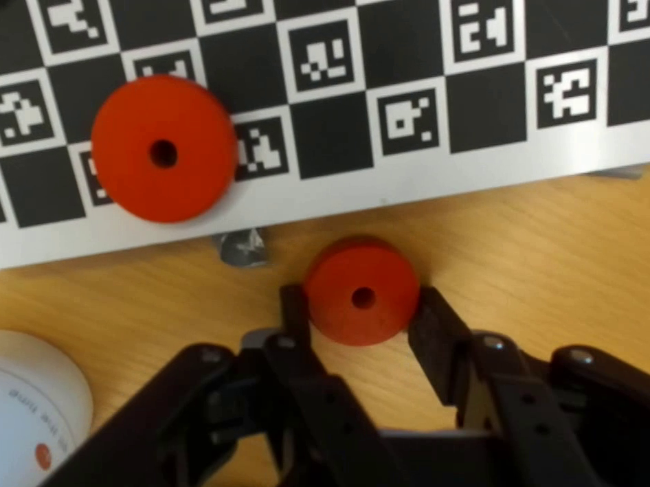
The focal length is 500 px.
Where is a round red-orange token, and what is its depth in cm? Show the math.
Location: (164, 136)
Opposite edges: (164, 75), (164, 222)
Size in pixels = 222 - 75 = 147 px
Real size ≈ 3.6 cm
Distance = focal length · real size / size in pixels = 500 · 3.6 / 147 = 12.2 cm
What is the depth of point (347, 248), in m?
0.154
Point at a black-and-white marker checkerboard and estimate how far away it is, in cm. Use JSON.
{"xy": [402, 100], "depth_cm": 12.9}
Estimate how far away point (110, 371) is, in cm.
18.2
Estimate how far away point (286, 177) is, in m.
0.136
